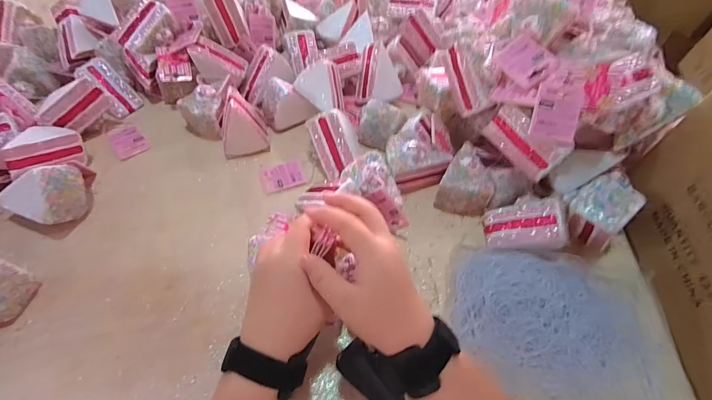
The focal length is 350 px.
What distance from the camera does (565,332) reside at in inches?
14.52

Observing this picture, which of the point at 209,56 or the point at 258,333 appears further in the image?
the point at 209,56

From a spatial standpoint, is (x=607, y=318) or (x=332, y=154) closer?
(x=607, y=318)

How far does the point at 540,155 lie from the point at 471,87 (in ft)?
0.388

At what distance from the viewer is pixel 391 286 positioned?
0.268 m

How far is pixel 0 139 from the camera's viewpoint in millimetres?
455

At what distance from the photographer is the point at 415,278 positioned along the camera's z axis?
1.381 ft

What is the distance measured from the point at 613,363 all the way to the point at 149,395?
0.469m

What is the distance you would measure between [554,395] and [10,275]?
576 mm

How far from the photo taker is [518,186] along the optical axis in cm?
44.6

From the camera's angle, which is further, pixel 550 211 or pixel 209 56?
pixel 209 56

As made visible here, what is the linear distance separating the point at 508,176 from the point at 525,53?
0.143 meters

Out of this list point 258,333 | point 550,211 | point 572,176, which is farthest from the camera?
point 572,176

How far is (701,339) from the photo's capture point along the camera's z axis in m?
0.343

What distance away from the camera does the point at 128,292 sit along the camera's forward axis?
40.3 cm

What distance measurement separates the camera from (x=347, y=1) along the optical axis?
0.653 m

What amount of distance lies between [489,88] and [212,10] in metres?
0.440

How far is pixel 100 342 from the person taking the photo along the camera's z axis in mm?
376

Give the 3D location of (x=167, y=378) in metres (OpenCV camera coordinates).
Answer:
(-0.192, 0.182, 0.356)

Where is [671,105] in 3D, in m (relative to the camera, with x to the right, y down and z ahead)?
(0.344, -0.104, 0.382)

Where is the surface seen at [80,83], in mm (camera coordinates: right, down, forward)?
(-401, -170, 510)

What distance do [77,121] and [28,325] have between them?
28.1cm

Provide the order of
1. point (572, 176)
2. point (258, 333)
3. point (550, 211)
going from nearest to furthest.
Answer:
1. point (258, 333)
2. point (550, 211)
3. point (572, 176)
